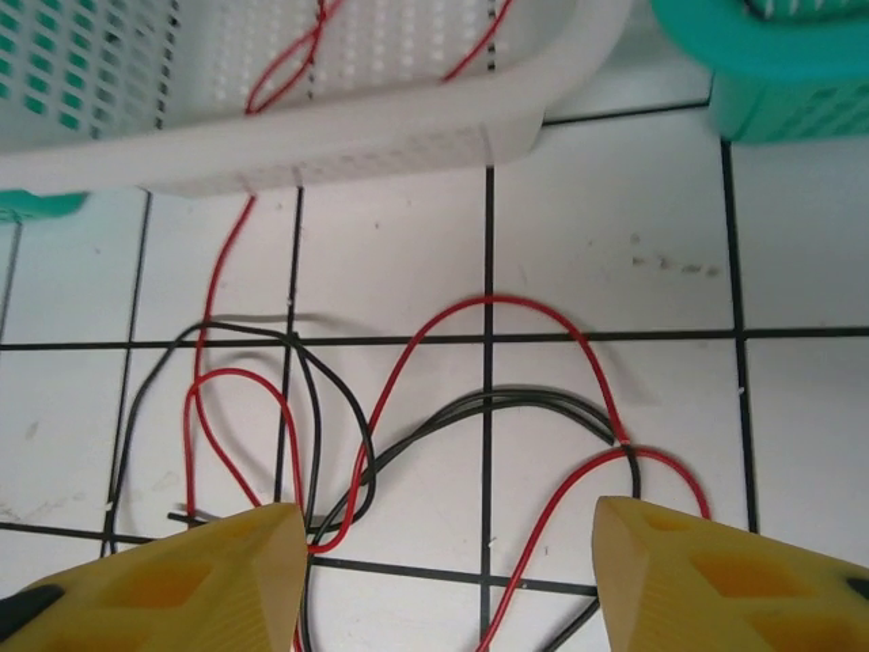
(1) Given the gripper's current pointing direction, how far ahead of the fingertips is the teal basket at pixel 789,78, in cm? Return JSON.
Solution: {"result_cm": 6.7}
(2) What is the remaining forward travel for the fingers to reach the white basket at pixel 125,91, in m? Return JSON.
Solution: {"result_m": 0.233}
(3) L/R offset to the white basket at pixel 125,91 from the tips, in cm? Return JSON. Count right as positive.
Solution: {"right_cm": -16.3}
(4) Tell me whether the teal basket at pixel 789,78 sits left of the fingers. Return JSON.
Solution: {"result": false}
